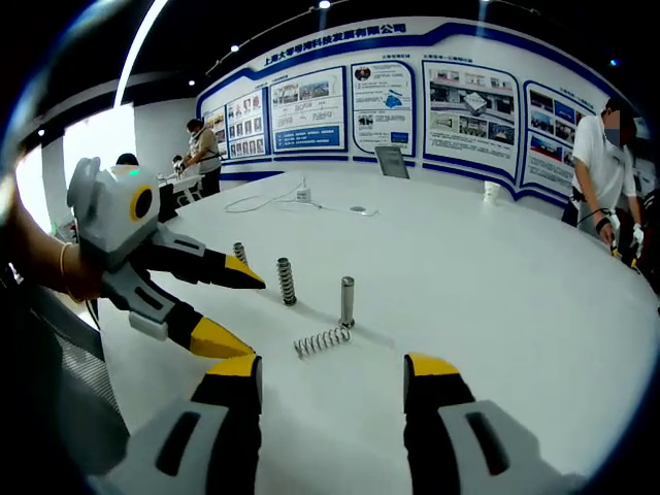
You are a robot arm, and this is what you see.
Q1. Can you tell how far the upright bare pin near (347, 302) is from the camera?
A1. Looks like 19.7 centimeters.

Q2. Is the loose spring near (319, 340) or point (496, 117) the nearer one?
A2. The closer one is the loose spring near (319, 340).

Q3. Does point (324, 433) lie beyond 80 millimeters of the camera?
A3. yep

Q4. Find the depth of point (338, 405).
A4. Roughly 13.9 centimeters from the viewpoint.

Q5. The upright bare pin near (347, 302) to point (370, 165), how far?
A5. 226.9 centimeters or so.

